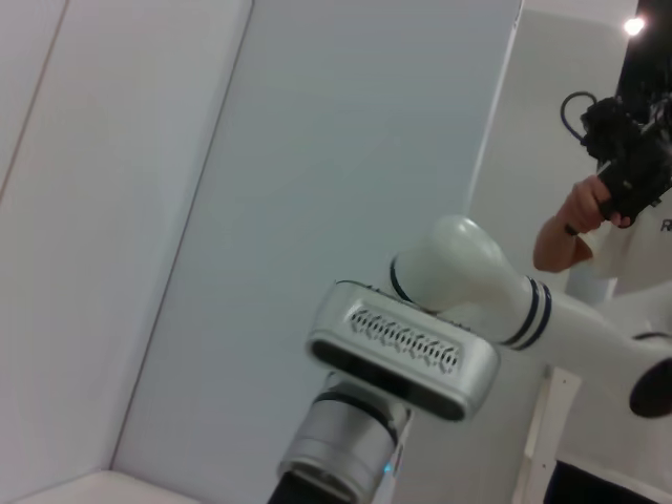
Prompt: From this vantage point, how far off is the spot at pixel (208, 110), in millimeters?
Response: The depth is 955 mm.

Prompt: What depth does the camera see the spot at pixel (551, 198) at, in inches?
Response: About 74.7 in.

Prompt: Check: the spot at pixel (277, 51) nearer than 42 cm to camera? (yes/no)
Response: No.

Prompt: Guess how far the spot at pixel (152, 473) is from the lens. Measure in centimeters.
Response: Estimated at 92.3 cm.

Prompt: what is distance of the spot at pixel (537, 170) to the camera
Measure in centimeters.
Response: 190.5 cm, roughly.

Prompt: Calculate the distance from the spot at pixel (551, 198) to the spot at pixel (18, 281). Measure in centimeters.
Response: It's about 159.3 cm.

